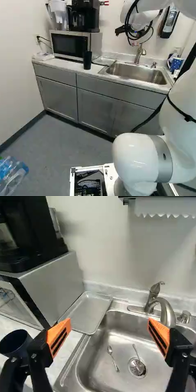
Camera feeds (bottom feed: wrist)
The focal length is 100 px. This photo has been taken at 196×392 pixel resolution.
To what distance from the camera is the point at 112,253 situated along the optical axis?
0.580 meters

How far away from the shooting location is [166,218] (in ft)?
1.310

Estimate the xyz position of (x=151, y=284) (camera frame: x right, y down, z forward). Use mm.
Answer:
(338, -60, 584)

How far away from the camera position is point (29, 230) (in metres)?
0.393

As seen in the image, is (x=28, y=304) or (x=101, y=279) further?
(x=101, y=279)

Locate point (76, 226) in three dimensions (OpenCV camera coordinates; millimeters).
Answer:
(-122, -384, 581)

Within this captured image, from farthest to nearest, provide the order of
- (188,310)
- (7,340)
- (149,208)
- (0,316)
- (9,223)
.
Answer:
(0,316), (188,310), (9,223), (7,340), (149,208)

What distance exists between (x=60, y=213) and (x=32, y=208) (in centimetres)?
26.0

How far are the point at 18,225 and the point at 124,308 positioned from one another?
63.1 centimetres

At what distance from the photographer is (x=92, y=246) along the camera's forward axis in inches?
24.09

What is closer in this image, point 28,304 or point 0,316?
point 28,304

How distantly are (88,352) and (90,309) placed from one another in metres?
0.256

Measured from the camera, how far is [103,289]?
72.9 centimetres

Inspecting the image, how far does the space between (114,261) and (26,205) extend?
1.438ft

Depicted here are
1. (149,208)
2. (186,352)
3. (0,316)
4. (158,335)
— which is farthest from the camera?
(0,316)

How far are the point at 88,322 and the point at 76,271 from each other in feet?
1.063

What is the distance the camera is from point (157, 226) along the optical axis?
42.7 centimetres

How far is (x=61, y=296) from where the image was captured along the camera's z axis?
55.8cm

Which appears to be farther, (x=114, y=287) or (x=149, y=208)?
(x=114, y=287)

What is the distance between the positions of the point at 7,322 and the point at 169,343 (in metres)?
0.826

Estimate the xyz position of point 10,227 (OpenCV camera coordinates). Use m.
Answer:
(-0.338, -0.258, 0.410)

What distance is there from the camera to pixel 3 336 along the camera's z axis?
556 mm

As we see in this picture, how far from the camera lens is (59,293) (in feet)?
1.789
